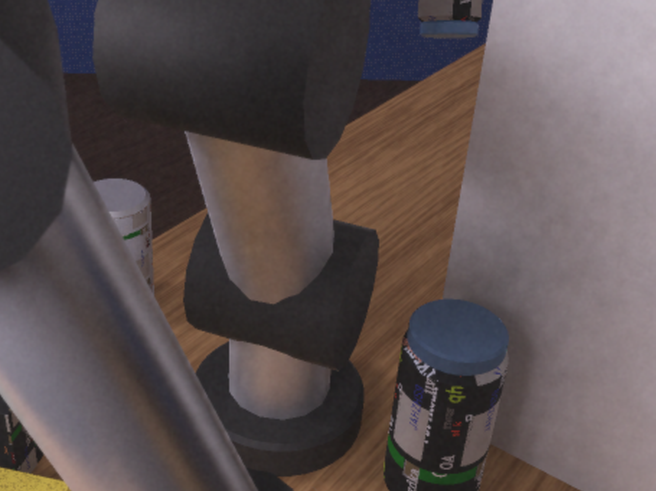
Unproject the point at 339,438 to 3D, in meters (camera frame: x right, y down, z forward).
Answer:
(0.009, 0.147, 0.694)

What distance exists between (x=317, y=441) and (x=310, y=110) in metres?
0.33

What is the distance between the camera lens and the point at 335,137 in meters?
0.49

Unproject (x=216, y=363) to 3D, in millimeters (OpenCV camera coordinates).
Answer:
(-91, 97, 742)

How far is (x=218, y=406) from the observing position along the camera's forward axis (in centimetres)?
70.1

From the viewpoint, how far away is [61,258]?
253 mm

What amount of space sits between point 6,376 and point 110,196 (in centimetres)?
52.6

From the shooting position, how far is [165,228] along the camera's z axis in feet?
8.66

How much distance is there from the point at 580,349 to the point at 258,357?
0.752 ft

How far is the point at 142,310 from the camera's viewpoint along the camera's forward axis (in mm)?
287

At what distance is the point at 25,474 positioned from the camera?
2.065 ft

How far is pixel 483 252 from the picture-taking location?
661 millimetres

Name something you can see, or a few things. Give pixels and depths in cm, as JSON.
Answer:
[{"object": "jar", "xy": [444, 405], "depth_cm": 60.8}]

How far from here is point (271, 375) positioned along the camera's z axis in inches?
26.42

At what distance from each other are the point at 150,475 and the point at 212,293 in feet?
1.09
